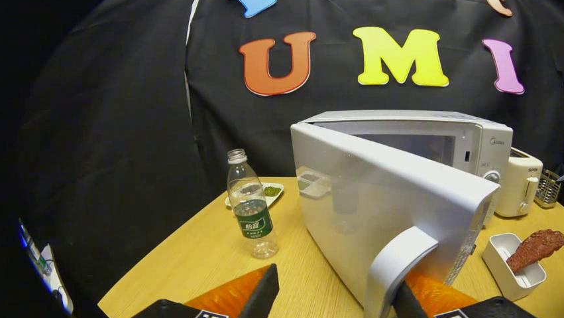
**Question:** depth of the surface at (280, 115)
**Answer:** 77.0 cm.

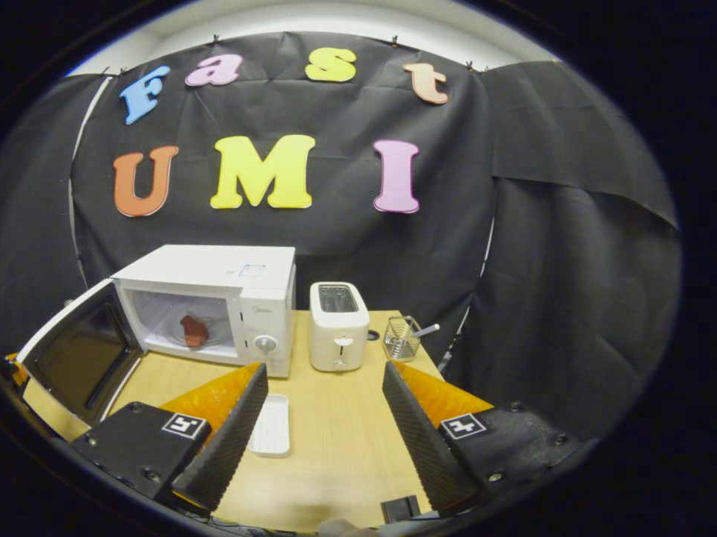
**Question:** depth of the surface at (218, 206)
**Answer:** 71.1 cm.

